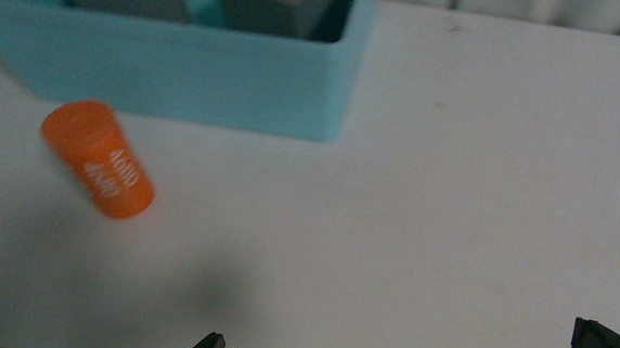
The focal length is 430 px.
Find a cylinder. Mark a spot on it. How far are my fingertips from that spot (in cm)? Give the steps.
Where the fingertips would meet: pixel (381, 336), depth ≈ 10.0 cm
Cylinder: pixel (100, 159), depth ≈ 28.6 cm
Forward = object depth - fingertip depth = 28.6 - 10.0 = 18.6 cm
Right of the fingertips ≈ -17.3 cm
Down from the fingertips ≈ -7.6 cm
Straight-line distance = √(forward² + right² + down²) = √(18.6² + (-17.3)² + (-7.6)²) = 26.5 cm
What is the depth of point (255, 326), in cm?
29.8
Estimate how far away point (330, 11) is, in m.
0.406
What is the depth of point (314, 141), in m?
0.394
